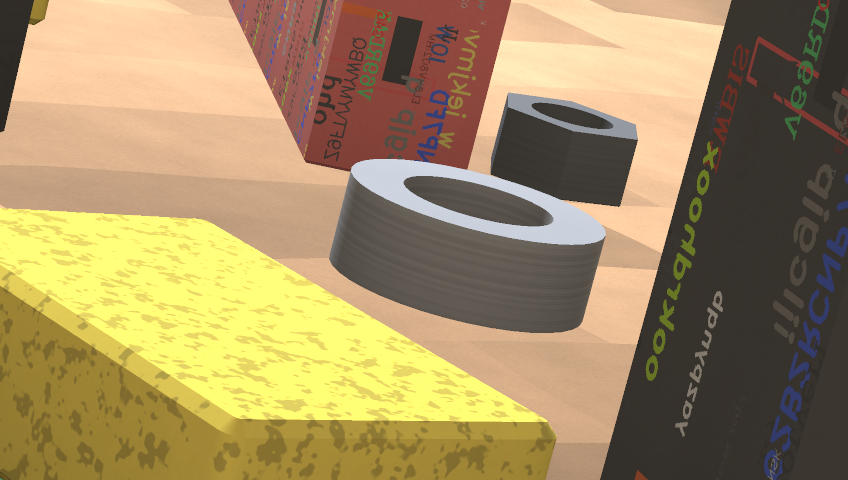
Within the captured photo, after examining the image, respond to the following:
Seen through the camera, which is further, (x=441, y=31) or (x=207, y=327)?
(x=441, y=31)

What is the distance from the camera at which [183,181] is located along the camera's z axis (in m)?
0.785

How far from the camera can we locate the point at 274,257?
0.741 meters

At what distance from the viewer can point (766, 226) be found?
56.2 cm

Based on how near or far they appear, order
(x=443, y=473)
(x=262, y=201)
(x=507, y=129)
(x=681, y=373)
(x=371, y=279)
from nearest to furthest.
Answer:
(x=443, y=473)
(x=681, y=373)
(x=371, y=279)
(x=262, y=201)
(x=507, y=129)

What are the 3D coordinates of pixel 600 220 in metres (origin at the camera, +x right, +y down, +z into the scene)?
(0.041, -0.005, 0.851)

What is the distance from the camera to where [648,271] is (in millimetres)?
813

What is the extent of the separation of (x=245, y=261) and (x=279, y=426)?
0.084 m

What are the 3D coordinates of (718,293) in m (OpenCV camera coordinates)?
(0.046, 0.008, 0.573)

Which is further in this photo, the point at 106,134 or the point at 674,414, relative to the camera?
the point at 106,134

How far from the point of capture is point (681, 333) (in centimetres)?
58.3

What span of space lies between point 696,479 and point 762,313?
0.030 metres

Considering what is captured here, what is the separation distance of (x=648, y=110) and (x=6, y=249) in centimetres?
46.2

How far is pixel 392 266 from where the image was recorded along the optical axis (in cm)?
73.0

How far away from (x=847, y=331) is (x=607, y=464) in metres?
0.074

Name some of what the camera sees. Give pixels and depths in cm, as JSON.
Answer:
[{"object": "nut", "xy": [564, 149], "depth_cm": 85.9}]

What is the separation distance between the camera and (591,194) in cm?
86.5

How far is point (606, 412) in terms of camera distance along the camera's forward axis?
0.690 m
